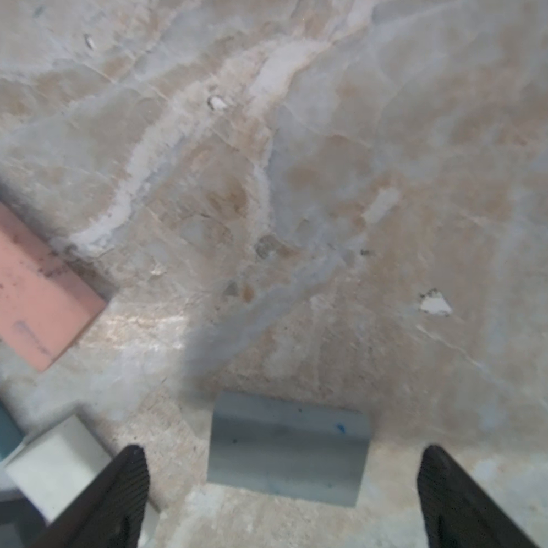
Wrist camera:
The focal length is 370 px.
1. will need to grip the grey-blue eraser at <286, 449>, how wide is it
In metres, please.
0.026 m.
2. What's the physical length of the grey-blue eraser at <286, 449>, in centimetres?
4.4 cm.
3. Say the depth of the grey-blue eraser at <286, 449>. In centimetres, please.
10.4 cm.
